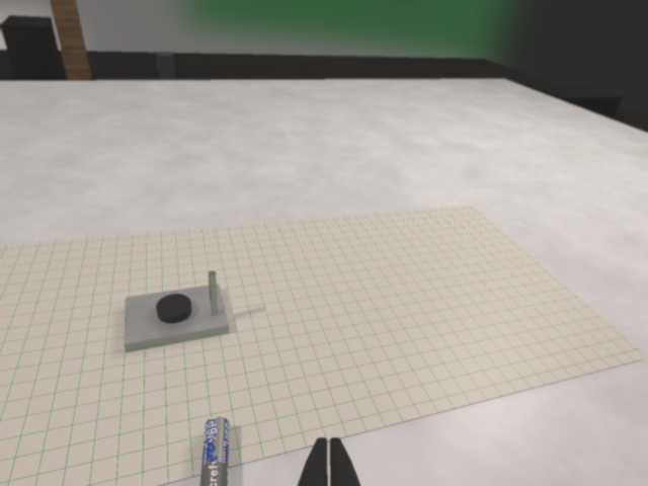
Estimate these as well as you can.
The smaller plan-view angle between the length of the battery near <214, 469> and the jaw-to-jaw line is 81°.
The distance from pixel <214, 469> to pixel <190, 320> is 12 centimetres.
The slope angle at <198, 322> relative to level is 0°.
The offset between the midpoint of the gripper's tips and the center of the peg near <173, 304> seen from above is 18 centimetres.
